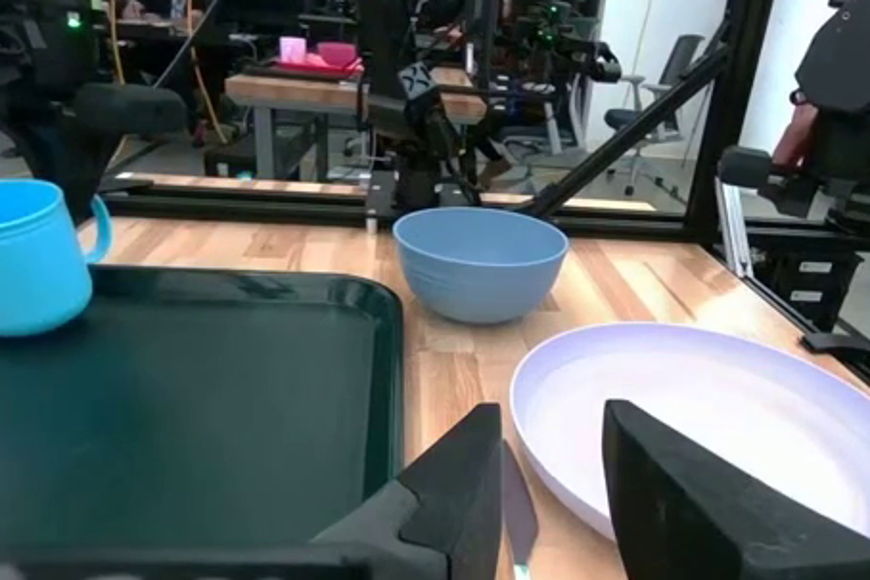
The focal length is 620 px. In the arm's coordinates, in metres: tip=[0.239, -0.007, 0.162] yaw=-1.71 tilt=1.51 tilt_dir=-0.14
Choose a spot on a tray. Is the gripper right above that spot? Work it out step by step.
Tray: at (135, 431)
Going straight down, the gripper lands: below the image
Offset right in the image ≈ -0.215 m
Offset up in the image ≈ 0.212 m
Image right, in the arm's axes = (cos(yaw), sin(yaw)) = (cos(-1.71), sin(-1.71)) = (-0.139, -0.990)
Image up, in the arm's axes = (-sin(yaw), cos(yaw)) = (0.990, -0.139)
Move = offset right * image right + offset up * image up = -0.215 * (-0.139, -0.990) + 0.212 * (0.990, -0.139) = (0.240, 0.183) m
Target = tip + move = (0.239, -0.007) + (0.240, 0.183) = (0.479, 0.176) m
Distance to move = sqrt(0.240^2 + 0.183^2) = 0.302 m
Lined up (within 0.02 m)? 0.302 >= 0.02, so no
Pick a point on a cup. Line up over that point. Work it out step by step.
Cup: at (0, 259)
Going straight down, the gripper lands: below the image
Offset right in the image ≈ -0.330 m
Offset up in the image ≈ 0.284 m
Image right, in the arm's axes = (cos(yaw), sin(yaw)) = (cos(-1.71), sin(-1.71)) = (-0.139, -0.990)
Image up, in the arm's axes = (-sin(yaw), cos(yaw)) = (0.990, -0.139)
Move = offset right * image right + offset up * image up = -0.330 * (-0.139, -0.990) + 0.284 * (0.990, -0.139) = (0.327, 0.287) m
Target = tip + move = (0.239, -0.007) + (0.327, 0.287) = (0.566, 0.280) m
Distance to move = sqrt(0.327^2 + 0.287^2) = 0.435 m
Already lined up (within 0.02 m)? 0.435 >= 0.02, so no
